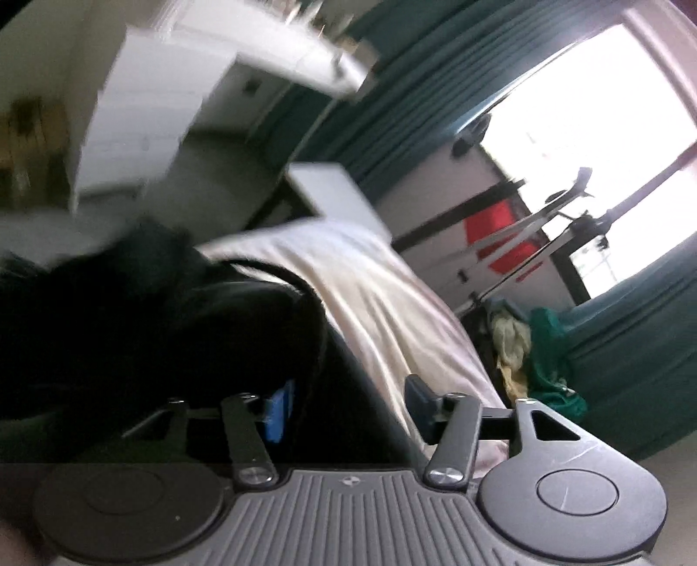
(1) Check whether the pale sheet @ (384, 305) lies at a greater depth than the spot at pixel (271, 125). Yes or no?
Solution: No.
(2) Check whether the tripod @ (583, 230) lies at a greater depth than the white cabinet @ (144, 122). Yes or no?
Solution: Yes.
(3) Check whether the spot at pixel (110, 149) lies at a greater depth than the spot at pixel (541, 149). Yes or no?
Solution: No.
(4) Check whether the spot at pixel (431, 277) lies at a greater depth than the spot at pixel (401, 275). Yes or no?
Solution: Yes.
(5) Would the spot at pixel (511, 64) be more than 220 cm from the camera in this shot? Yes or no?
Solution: No.
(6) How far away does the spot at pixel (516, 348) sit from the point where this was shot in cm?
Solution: Roughly 134.3 cm.
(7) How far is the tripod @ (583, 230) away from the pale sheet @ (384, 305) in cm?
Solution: Roughly 83.1 cm.
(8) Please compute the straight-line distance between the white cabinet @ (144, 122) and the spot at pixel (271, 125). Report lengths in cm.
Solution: Roughly 110.6 cm.
